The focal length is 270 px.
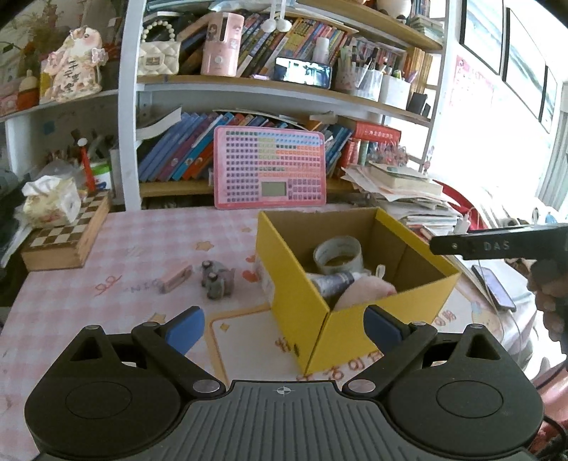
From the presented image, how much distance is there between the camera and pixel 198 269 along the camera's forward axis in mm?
437

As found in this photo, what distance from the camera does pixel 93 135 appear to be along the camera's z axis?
0.569m

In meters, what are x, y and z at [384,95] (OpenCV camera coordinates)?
(0.292, -0.442, 0.652)

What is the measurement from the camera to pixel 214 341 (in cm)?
32.0

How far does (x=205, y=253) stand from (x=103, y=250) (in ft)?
0.712

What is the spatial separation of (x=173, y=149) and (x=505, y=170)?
7.521 ft

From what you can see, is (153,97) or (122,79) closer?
(122,79)

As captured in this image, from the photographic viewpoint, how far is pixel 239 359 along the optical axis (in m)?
0.302

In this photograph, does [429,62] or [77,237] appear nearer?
[77,237]

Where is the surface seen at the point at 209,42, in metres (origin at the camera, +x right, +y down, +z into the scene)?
(-0.170, -0.456, 0.448)

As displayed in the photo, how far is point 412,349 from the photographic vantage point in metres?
0.074

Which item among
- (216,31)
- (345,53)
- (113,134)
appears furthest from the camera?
(113,134)

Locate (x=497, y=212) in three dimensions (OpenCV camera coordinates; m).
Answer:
(1.359, -0.210, 1.288)

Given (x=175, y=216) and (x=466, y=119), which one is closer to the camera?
(x=175, y=216)

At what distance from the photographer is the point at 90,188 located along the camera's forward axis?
525 mm

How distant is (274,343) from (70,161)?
0.761 meters

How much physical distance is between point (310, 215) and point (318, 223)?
2.4 cm

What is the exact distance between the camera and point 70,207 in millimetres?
402

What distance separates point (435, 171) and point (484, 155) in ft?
1.844

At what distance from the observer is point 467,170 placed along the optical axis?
53.19 inches

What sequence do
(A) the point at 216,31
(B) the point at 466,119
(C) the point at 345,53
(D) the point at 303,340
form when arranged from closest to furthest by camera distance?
(D) the point at 303,340 → (A) the point at 216,31 → (C) the point at 345,53 → (B) the point at 466,119

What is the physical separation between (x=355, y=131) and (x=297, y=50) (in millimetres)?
335

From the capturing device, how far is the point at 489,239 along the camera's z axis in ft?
0.507
